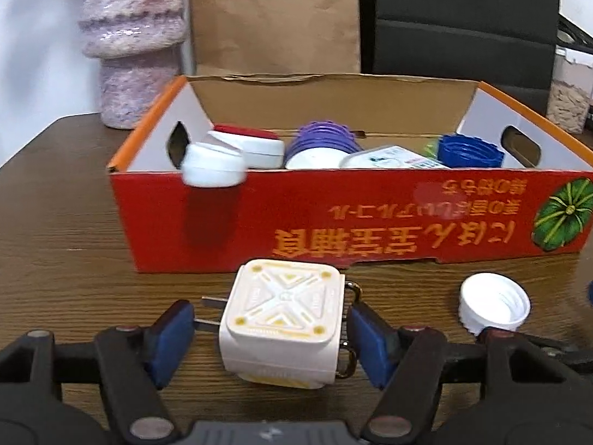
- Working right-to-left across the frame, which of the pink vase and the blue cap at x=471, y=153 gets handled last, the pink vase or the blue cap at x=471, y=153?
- the pink vase
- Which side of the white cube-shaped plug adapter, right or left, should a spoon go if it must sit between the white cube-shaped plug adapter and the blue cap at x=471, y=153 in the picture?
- right
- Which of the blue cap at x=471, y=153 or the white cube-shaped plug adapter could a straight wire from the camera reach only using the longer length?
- the blue cap
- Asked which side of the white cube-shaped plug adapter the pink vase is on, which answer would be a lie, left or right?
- right
